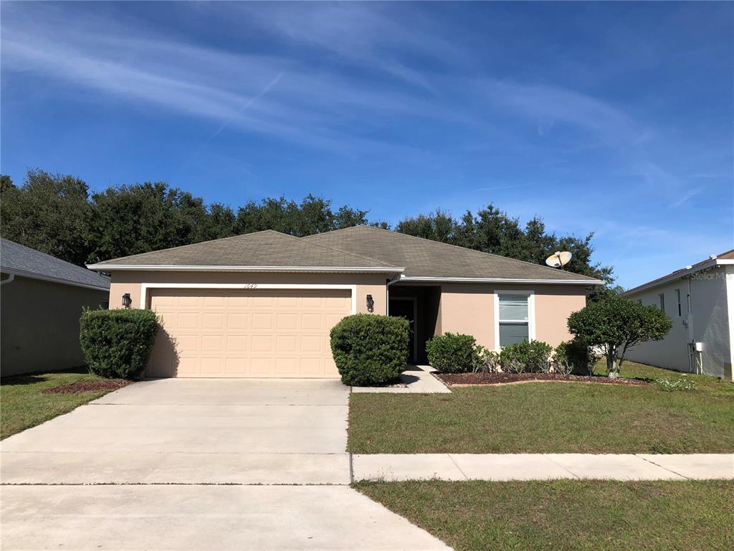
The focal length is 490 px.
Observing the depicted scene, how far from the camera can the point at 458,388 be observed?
10938 mm

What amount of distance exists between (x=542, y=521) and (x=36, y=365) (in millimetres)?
14412

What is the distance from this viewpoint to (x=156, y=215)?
27.3 meters

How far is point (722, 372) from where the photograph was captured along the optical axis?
14508 millimetres

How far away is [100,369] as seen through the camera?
11.0 m

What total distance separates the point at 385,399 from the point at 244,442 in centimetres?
335

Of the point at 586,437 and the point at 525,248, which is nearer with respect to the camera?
the point at 586,437

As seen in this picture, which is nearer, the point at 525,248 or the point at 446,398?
the point at 446,398

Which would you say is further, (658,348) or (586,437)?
(658,348)

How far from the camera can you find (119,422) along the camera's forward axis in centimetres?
772

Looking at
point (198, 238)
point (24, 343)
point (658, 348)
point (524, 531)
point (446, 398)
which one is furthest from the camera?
point (198, 238)

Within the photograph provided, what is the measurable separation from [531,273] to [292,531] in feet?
41.4

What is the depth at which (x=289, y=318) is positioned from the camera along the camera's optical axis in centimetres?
1232

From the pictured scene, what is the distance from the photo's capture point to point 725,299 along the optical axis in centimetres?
1423

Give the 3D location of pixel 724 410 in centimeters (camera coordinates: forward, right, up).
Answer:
(889, 652, -246)

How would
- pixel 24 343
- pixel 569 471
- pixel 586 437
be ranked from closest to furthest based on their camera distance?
pixel 569 471 → pixel 586 437 → pixel 24 343

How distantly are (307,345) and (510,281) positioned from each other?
6413mm

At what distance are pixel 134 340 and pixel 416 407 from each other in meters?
6.63

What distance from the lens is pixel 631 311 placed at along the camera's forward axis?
12.0 meters

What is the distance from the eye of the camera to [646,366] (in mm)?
20094

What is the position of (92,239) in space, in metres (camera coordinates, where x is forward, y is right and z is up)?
(27.16, -15.31, 1.98)

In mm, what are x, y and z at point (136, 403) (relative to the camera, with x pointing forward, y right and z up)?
(9031, -4270, -2371)

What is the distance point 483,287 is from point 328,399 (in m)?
7.00
